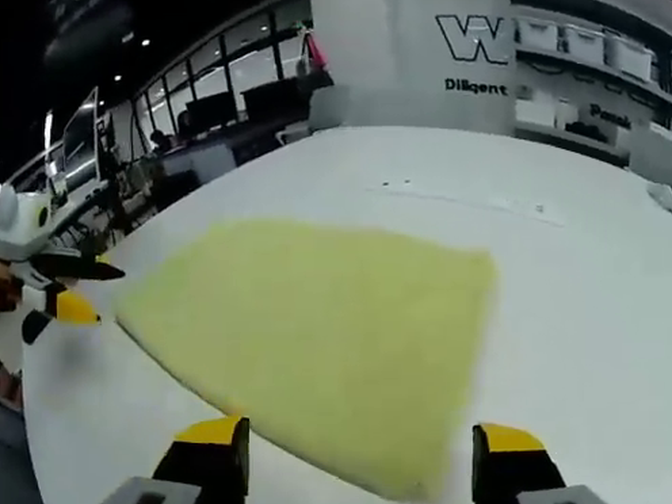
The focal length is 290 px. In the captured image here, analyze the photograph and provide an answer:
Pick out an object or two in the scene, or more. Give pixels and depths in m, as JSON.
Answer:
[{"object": "garment", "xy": [325, 315], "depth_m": 0.208}]

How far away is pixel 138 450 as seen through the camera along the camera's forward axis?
12.6 cm

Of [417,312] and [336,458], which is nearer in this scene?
[336,458]

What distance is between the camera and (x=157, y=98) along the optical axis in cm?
436.7

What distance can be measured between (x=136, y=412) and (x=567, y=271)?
0.393 m

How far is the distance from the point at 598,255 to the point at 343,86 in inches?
85.32

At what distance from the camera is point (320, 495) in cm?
10.3

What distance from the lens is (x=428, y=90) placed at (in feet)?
6.985

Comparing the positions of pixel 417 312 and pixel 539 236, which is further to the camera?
pixel 539 236

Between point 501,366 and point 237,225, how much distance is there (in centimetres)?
35.6

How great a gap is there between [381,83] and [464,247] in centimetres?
245.2

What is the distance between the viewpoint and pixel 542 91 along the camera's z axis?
1.616m

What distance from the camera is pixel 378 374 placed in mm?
158

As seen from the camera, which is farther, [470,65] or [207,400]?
[470,65]

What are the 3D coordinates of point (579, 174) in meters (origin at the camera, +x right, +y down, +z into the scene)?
(0.528, -0.201, 0.449)

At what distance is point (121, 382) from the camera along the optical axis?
7.04 inches

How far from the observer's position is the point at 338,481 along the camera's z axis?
10.8 centimetres

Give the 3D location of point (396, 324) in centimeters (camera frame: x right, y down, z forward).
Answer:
(4.1, 4.9, 18.9)
